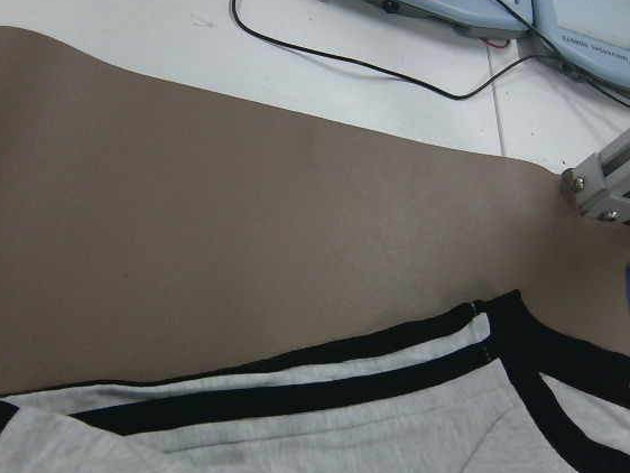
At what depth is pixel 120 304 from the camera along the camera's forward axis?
0.220m

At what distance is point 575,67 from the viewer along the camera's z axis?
554 mm

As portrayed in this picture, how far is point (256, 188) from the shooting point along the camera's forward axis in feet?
0.873

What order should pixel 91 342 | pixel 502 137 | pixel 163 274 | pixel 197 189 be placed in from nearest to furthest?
1. pixel 91 342
2. pixel 163 274
3. pixel 197 189
4. pixel 502 137

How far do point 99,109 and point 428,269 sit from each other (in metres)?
0.187

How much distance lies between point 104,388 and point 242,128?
0.489 ft

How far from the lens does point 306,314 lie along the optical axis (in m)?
0.243

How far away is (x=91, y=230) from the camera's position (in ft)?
0.757

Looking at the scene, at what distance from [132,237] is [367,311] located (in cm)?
11.5

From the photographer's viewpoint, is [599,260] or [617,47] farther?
[617,47]

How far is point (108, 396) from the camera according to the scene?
199 mm

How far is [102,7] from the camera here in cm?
43.6

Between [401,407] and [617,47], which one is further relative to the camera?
[617,47]

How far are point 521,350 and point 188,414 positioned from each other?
0.543 ft

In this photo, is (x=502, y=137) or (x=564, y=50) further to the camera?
(x=564, y=50)

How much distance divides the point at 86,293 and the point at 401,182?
17.4 centimetres

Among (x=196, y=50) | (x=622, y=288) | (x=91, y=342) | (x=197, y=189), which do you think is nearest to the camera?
(x=91, y=342)

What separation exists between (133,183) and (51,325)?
76 millimetres

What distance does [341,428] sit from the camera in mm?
222

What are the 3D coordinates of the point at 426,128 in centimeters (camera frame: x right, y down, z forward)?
(10.1, -9.8, 47.9)

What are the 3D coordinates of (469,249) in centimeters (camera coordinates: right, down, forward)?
(8.5, 0.7, 28.8)

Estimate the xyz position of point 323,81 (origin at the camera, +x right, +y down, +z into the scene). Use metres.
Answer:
(0.007, -0.139, 0.469)

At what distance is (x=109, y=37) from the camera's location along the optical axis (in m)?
0.423
